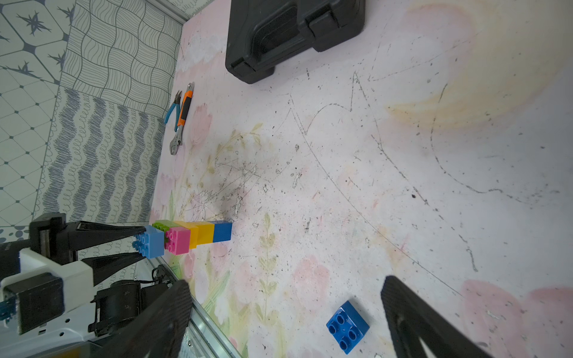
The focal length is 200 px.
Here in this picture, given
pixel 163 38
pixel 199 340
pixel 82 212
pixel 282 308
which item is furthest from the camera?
pixel 163 38

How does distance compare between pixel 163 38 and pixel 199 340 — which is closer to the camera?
pixel 199 340

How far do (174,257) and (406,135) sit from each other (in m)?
0.590

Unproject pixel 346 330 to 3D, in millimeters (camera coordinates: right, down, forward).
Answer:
(68, 157, 217)

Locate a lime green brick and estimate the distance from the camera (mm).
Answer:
(161, 224), 321 mm

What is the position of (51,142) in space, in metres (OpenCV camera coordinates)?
(-0.615, -0.081, 0.528)

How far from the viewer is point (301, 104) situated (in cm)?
31.6

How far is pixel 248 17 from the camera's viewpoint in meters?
0.325

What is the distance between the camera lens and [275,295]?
30.8 cm

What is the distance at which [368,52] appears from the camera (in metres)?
0.256

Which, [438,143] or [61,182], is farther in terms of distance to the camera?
[61,182]

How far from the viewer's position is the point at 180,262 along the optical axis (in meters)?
0.515

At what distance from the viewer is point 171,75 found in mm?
724

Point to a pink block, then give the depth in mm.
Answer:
(185, 237), 302 mm

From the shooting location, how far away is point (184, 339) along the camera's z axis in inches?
17.68

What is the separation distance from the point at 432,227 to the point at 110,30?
2.892ft

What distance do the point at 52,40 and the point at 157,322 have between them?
78.7 cm

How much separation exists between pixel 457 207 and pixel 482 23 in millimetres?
163

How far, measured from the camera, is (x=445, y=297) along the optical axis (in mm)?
183
